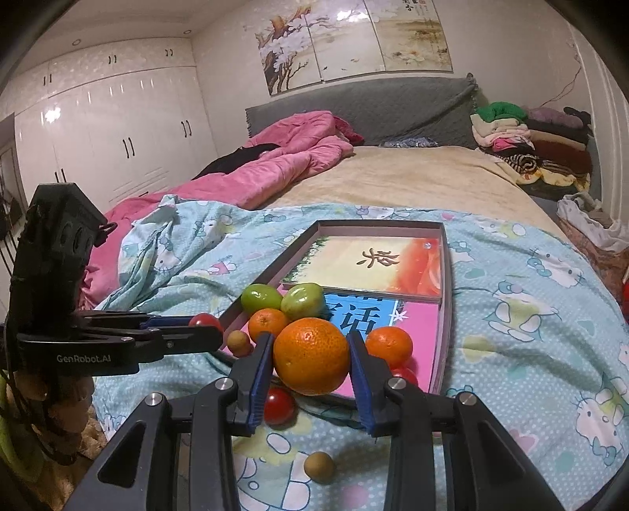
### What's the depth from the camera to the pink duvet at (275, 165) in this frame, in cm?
Close to 81.2 cm.

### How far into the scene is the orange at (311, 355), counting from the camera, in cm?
About 9.7 cm.

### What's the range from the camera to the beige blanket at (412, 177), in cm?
It's roughly 70.2 cm from the lens.

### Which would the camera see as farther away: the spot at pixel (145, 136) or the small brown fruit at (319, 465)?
That would be the spot at pixel (145, 136).

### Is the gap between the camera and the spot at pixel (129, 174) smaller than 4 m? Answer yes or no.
yes

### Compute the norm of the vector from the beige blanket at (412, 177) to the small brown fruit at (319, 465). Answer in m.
Close to 0.803 m.

